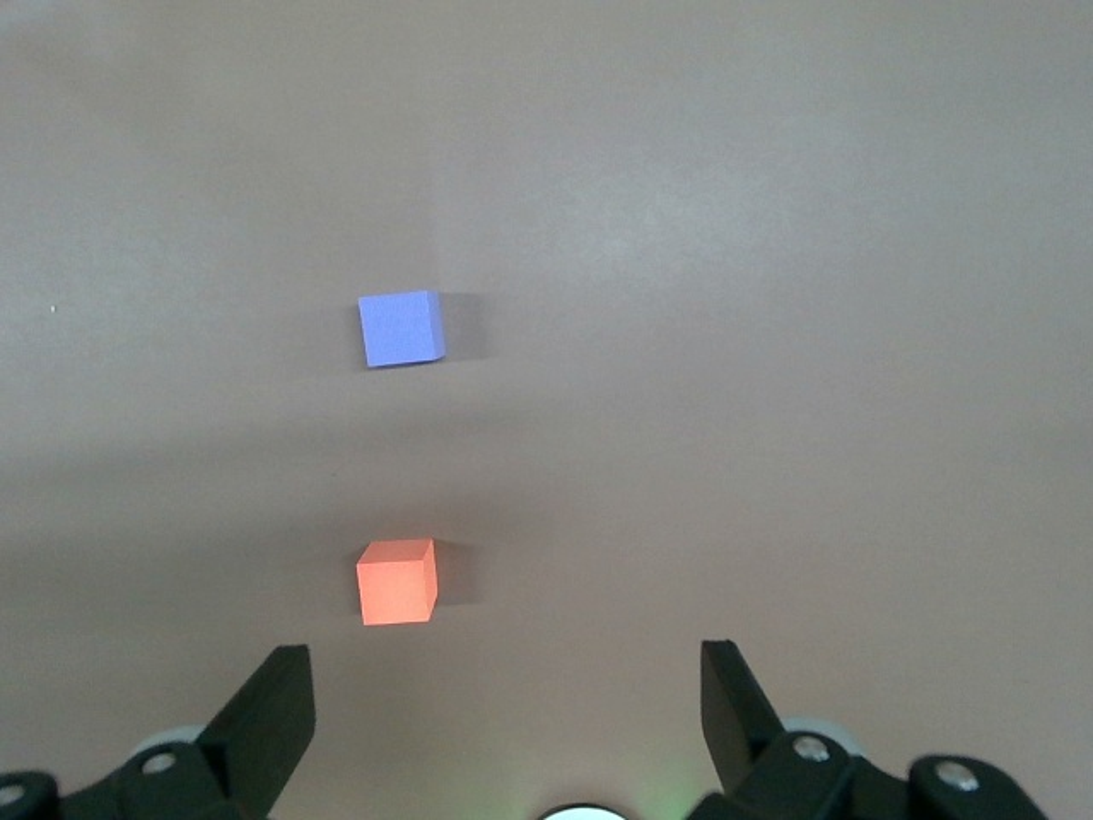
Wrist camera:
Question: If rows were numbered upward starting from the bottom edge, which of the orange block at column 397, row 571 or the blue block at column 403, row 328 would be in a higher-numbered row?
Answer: The blue block

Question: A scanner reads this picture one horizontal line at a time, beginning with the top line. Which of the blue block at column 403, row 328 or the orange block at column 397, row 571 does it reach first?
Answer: The blue block

